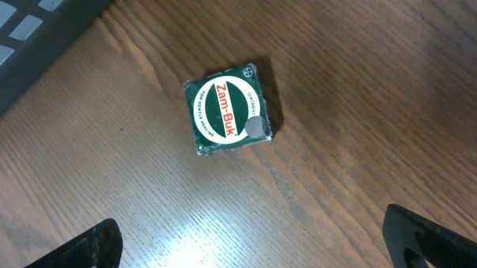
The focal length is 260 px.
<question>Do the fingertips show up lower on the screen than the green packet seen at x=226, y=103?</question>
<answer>yes</answer>
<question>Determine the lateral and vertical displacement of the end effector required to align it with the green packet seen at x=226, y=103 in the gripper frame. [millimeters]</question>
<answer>15 millimeters to the left, 12 millimeters up</answer>
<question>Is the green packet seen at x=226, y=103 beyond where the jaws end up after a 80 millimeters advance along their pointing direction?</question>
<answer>yes</answer>
